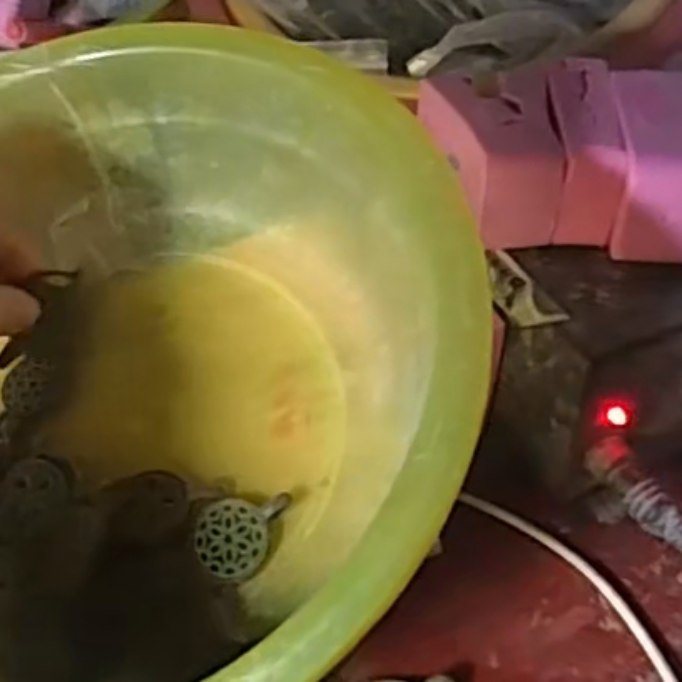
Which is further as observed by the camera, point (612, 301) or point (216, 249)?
point (216, 249)

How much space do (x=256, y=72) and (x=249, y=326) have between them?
0.346 ft

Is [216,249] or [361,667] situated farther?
[216,249]

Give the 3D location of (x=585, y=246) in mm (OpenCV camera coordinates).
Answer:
(92, -38, 383)

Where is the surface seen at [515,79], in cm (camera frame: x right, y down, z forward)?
(6.9, -10.6, 39.0)

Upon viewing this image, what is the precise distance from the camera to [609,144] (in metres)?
0.354

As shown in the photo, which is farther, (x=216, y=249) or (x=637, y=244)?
(x=216, y=249)

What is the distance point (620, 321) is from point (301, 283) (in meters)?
0.121

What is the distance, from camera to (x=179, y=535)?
0.342 metres

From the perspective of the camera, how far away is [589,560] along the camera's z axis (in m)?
0.396

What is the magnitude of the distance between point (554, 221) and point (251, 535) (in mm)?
162

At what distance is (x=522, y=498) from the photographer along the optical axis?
1.323 feet

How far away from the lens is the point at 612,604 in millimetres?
384

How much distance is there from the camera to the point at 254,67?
35.0cm

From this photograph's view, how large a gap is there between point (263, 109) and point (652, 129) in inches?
5.55

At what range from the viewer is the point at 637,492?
0.370 metres

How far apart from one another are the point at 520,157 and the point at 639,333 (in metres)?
0.073

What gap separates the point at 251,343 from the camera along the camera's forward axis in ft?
1.292

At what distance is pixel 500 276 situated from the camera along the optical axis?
37.7 centimetres

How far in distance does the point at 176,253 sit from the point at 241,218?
33mm

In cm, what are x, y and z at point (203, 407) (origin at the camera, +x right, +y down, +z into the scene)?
(-5.6, 2.6, 38.3)
